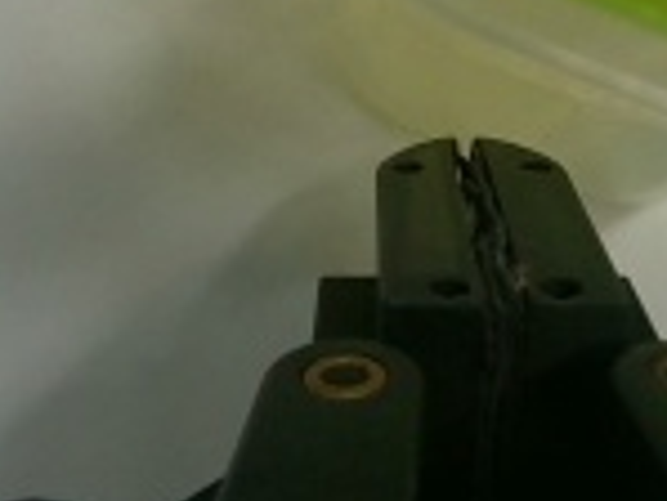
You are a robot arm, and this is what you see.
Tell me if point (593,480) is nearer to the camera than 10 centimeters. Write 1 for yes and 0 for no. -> 1
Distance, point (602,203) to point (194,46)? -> 58 millimeters.
